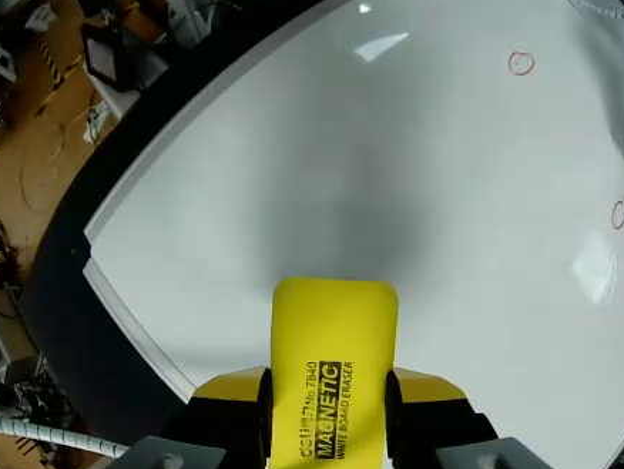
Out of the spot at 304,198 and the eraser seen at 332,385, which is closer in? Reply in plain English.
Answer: The eraser seen at 332,385 is in front.
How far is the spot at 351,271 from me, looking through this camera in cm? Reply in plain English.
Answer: Maybe 17.7cm.
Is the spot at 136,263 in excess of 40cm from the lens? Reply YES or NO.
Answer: NO
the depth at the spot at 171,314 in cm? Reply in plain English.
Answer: That's 18.2cm.
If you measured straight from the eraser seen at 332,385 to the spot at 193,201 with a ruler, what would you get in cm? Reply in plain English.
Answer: About 14.4cm apart.
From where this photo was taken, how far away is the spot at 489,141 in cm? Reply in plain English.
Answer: The depth is 17.8cm.
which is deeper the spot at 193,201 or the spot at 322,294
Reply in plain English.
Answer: The spot at 193,201 is the more distant one.
